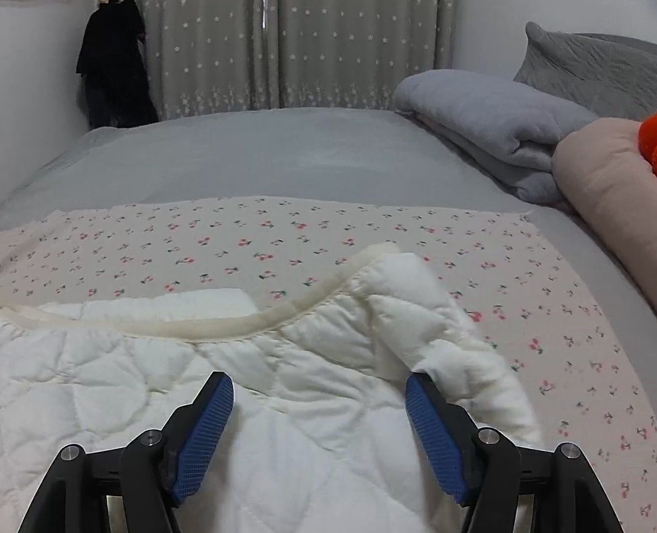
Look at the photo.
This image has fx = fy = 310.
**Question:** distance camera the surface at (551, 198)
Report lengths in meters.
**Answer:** 0.450 m

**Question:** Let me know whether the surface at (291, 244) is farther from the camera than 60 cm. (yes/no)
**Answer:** No

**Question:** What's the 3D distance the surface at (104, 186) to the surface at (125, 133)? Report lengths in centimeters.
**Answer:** 71.1 cm

